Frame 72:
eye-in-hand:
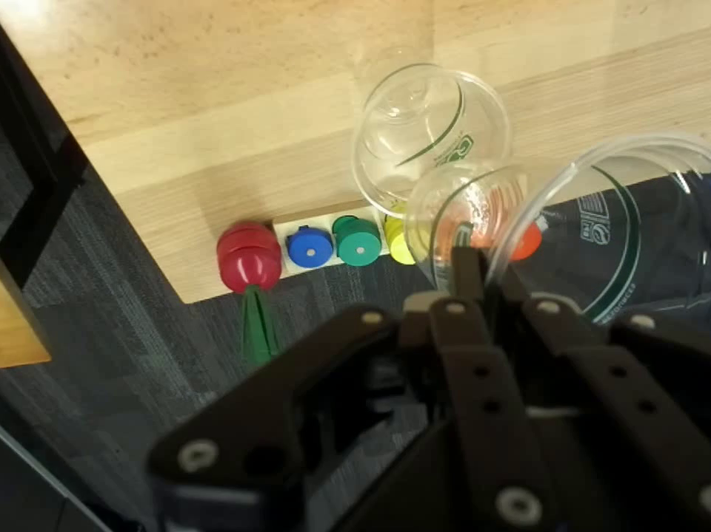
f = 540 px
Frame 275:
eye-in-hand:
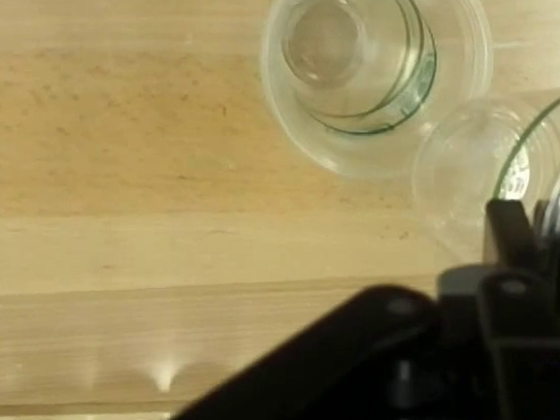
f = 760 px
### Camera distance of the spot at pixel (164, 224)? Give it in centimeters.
Close to 43cm.

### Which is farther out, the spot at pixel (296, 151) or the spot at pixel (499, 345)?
The spot at pixel (296, 151) is more distant.

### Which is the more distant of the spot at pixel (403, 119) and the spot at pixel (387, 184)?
My answer is the spot at pixel (387, 184).

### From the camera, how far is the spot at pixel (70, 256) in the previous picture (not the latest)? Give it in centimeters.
Roughly 136cm from the viewpoint.

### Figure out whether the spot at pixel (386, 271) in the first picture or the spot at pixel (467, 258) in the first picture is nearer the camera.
The spot at pixel (467, 258) in the first picture is closer.

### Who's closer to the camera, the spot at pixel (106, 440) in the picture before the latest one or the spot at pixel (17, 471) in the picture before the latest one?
The spot at pixel (17, 471) in the picture before the latest one is closest.

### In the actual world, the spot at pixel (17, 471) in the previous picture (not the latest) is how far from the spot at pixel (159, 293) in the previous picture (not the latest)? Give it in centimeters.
Close to 61cm.

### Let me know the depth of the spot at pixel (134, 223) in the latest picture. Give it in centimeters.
42cm or so.

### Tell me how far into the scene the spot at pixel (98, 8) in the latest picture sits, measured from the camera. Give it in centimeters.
I'd estimate 39cm.

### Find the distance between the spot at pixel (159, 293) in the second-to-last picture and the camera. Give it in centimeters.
Roughly 146cm from the viewpoint.

